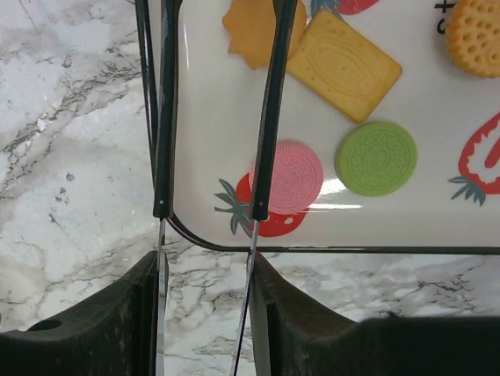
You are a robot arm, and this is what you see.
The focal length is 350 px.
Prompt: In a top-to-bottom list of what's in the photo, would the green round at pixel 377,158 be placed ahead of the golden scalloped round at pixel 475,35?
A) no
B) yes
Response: A

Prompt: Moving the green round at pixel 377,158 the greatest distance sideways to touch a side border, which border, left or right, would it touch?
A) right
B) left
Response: B

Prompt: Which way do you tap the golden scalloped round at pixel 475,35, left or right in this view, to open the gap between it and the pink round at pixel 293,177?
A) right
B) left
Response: A

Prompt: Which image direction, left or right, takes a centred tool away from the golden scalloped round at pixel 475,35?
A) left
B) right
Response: A

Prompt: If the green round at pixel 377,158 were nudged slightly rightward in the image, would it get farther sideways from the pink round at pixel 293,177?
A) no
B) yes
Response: B

